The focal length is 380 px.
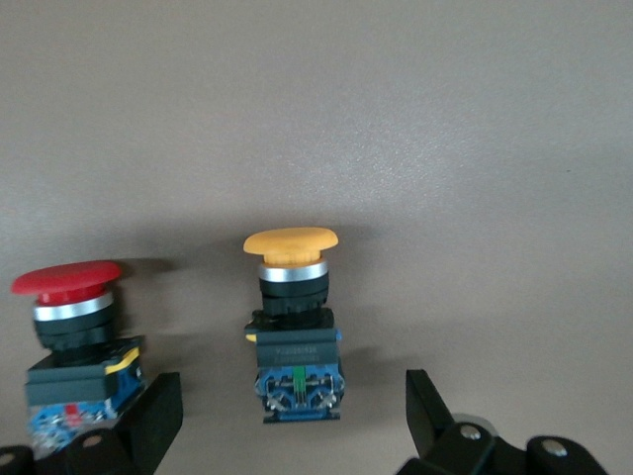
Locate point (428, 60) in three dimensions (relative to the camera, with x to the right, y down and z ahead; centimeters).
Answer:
(5.0, -8.0, 17.2)

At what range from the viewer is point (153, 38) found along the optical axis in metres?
0.168

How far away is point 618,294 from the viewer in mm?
183

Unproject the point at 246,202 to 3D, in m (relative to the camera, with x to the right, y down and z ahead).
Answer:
(-0.033, -0.017, 0.176)

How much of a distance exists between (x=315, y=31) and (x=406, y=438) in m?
0.197

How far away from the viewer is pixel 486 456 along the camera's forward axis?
95mm

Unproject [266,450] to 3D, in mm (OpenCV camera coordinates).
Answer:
(-26, 104, 186)

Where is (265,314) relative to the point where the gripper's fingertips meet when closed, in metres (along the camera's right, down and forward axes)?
(-0.013, -0.026, 0.010)

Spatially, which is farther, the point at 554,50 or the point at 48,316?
the point at 554,50

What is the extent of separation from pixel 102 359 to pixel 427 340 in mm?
145

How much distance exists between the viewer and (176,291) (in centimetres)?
17.8

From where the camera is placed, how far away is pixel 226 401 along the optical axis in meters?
0.184

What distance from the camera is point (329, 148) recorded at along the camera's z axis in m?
0.174

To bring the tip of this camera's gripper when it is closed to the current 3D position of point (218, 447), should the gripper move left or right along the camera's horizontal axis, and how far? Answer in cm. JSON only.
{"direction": "left", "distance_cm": 3.8}

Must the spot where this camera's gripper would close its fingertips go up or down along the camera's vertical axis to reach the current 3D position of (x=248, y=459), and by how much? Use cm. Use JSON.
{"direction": "down", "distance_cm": 4.8}

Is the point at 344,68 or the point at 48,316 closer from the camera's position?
the point at 48,316

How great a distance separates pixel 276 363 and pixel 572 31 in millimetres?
197

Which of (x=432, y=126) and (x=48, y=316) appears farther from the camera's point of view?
(x=432, y=126)

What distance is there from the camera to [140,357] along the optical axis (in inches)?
7.13

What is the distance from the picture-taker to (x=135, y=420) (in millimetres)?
115

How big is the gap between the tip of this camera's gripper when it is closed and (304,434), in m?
0.042

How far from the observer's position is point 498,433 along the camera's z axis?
0.188 m

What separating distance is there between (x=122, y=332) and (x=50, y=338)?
0.031 m

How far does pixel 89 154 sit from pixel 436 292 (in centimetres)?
17.2

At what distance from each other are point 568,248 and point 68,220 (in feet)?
0.768
